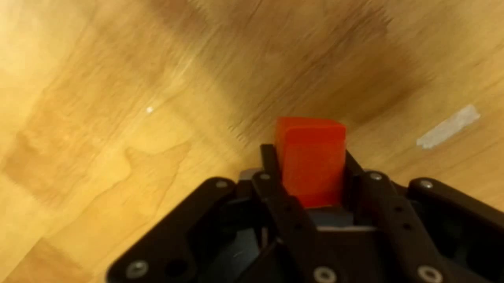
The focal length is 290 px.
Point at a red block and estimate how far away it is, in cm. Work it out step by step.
Pixel: (315, 165)
Endpoints: (279, 162), (345, 162)
Span in pixels = 345 − 279 = 66 px
Real span ≈ 3.3 cm
Distance from the camera = focal length × real span / span in pixels = 290 × 3.3 / 66 = 14.5 cm
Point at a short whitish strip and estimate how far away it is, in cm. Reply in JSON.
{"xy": [448, 126], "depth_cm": 20.0}
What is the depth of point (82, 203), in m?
0.292
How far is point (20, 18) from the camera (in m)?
0.220
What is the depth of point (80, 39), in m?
0.219
